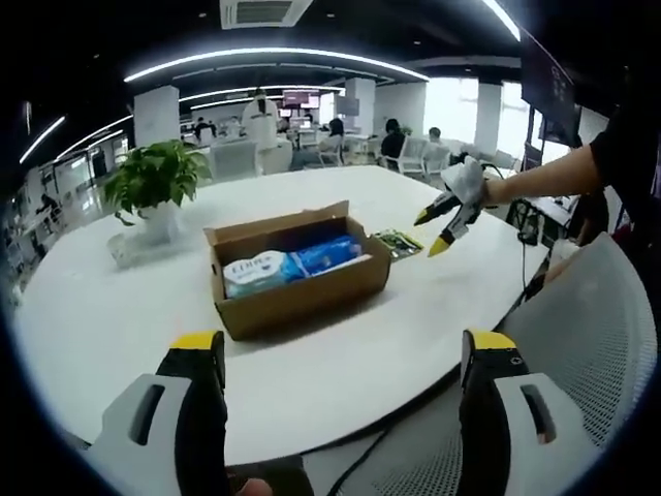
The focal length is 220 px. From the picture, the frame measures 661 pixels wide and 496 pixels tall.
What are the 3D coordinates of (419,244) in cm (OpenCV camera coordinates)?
(20.9, 1.2, 54.9)

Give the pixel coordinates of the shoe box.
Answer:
(300, 273)

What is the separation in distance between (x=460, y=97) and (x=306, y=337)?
20.305ft

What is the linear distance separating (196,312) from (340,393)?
0.938 ft

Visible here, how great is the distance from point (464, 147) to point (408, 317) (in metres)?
5.246

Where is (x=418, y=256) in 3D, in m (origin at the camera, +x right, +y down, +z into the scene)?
(0.190, 0.041, 0.506)

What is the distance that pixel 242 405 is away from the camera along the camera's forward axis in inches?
7.85

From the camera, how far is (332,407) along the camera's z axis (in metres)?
0.214

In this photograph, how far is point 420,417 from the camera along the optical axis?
204 mm

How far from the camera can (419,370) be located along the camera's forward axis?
0.848 ft

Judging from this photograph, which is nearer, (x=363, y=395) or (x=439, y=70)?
(x=363, y=395)

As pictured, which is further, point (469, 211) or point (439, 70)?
point (439, 70)

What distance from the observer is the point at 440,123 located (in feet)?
15.874

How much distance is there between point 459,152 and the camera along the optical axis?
4.206 meters

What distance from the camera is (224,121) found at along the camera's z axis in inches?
207.06

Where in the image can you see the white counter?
(103, 310)

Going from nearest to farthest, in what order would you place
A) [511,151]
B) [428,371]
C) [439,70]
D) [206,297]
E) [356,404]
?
[356,404] → [428,371] → [206,297] → [511,151] → [439,70]

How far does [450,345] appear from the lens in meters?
0.290

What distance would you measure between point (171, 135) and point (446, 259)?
19.809 feet
